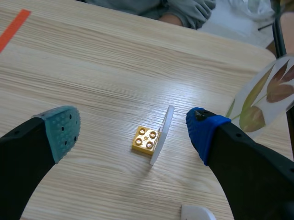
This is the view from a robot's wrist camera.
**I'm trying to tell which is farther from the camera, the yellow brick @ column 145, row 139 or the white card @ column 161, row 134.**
The yellow brick

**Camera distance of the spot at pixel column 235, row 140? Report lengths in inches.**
3.2 in

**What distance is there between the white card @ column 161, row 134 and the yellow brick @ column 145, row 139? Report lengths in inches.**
3.2 in

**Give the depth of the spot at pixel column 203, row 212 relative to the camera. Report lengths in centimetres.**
17.9 cm

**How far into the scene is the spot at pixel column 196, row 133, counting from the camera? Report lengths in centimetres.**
11.3 cm

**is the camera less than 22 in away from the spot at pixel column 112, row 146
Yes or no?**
Yes

